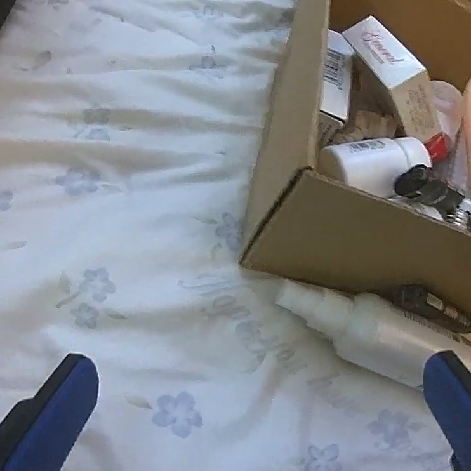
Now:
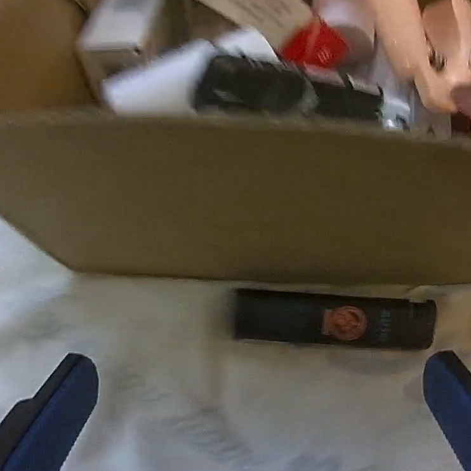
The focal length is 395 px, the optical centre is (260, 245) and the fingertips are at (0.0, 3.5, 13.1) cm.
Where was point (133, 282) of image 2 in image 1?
[296, 284]
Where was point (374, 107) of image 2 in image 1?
[457, 202]
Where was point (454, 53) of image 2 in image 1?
out of view
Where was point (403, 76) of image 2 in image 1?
out of view
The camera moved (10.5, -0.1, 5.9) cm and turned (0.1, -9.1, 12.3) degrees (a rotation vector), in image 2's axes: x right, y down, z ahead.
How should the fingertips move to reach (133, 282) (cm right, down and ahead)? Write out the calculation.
In image 1: (296, 284)
Lens distortion: small
Without the rotation = (296, 284) rotated by (-0.1, 9.1, -12.3) degrees = (368, 270)
Parallax in x = 368 - 133 = 235 px
Pixels from centre = 368 - 260 = 108 px
Depth = (focal length × move right - pixels from centre × move ahead) / parallax = (395 × 10.5 - 108 × 5.9) / 235 = (4147.5 - 637.2) / 235 = 3510.3 / 235 = 14.9 cm
Right of the camera ≈ -5.0 cm
Down from the camera ≈ 1.4 cm
From the fingertips = (right, down, depth) - fingertips = (-5.0, 1.4, 14.9) - (0.0, 3.5, 13.1) = (-5.0, -2.1, 1.8) cm
Between the fingers? no
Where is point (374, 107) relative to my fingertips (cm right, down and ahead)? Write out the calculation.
In image 1: (457, 202)
Lens distortion: too large to triangulate
Depth ≈ 14.1 cm
Right of the camera ≈ 4.4 cm
Down from the camera ≈ -5.3 cm
From the fingertips = (right, down, depth) - fingertips = (4.4, -5.3, 14.1) - (0.0, 3.5, 13.1) = (4.4, -8.8, 1.0) cm
Between the fingers? no
